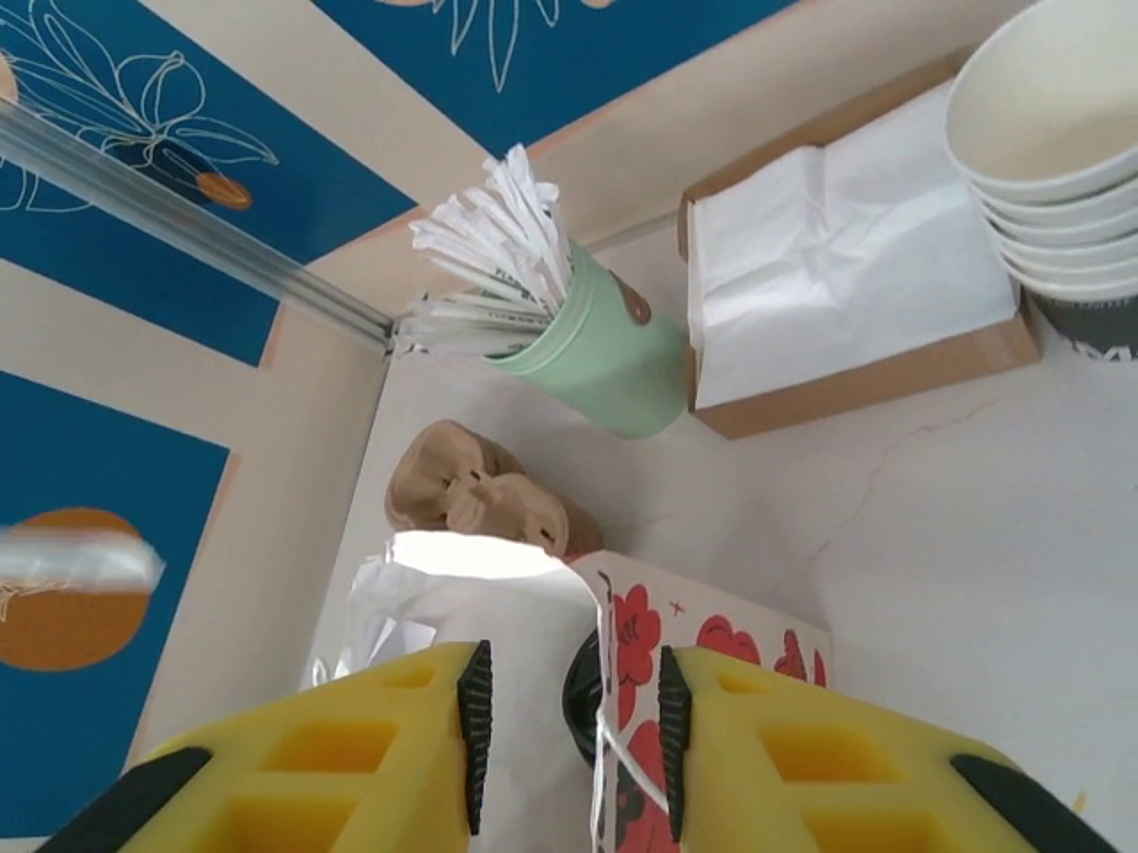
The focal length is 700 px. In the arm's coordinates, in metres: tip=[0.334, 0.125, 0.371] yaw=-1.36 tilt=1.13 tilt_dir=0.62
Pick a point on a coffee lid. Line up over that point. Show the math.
Coffee lid: pixel (578, 697)
Where the gripper would land: (1050, 778)
Gap right in the picture: about -0.194 m
Gap up in the picture: about 0.041 m
Picture right, in the arm's axes = (cos(yaw), sin(yaw)) = (cos(-1.36), sin(-1.36)) = (0.209, -0.978)
Picture up, in the arm's axes = (-sin(yaw), cos(yaw)) = (0.978, 0.209)
Move = gap right * picture right + gap up * picture up = -0.194 * (0.209, -0.978) + 0.041 * (0.978, 0.209) = (0.000, 0.198) m
New position = tip + move = (0.334, 0.125) + (0.000, 0.198) = (0.334, 0.323) m
Length of the move = sqrt(0.000^2 + 0.198^2) = 0.198 m
Already lined up (within 0.02 m)? 0.198 >= 0.02, so no
